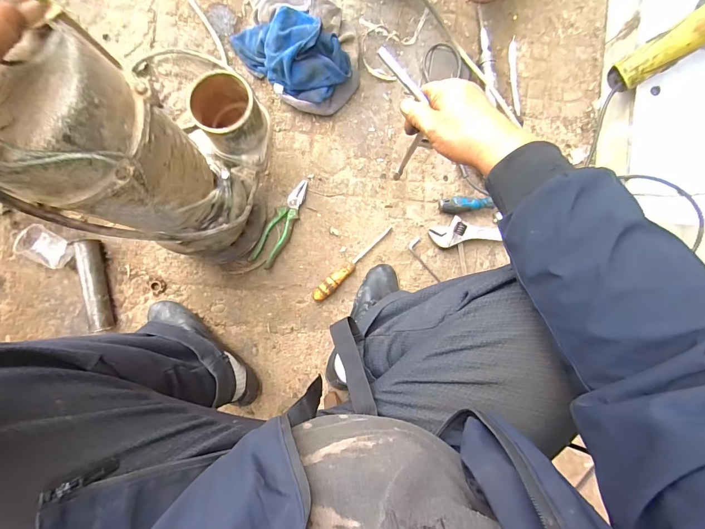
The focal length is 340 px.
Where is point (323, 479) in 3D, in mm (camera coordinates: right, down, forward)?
(-21, 157, 251)

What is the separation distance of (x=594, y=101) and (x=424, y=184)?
0.438 meters

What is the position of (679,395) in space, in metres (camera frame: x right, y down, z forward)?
(0.200, 0.080, 0.210)

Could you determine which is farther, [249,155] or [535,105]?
[535,105]

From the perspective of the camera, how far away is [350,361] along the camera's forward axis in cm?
46.1

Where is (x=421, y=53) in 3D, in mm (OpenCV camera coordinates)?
(150, -456, 744)

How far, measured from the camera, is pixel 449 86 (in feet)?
1.165

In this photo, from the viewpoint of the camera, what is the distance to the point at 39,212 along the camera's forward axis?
29.8cm

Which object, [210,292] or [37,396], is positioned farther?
[210,292]

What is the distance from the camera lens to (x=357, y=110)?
0.735 metres

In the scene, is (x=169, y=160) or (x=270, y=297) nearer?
(x=169, y=160)

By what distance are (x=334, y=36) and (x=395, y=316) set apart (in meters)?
0.530

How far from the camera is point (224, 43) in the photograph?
0.702 meters

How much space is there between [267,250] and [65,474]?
0.474 metres

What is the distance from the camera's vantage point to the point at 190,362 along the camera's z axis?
526 mm

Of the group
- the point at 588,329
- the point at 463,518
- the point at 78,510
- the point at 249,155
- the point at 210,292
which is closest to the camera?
the point at 463,518

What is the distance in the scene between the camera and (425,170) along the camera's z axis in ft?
2.453

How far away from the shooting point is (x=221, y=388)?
0.558 meters

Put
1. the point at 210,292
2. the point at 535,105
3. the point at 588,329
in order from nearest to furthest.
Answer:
the point at 588,329, the point at 210,292, the point at 535,105

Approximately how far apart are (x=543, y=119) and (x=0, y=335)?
1202 millimetres

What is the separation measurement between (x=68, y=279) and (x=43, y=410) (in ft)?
1.621

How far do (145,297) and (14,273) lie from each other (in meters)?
0.239

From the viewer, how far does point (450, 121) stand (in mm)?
339
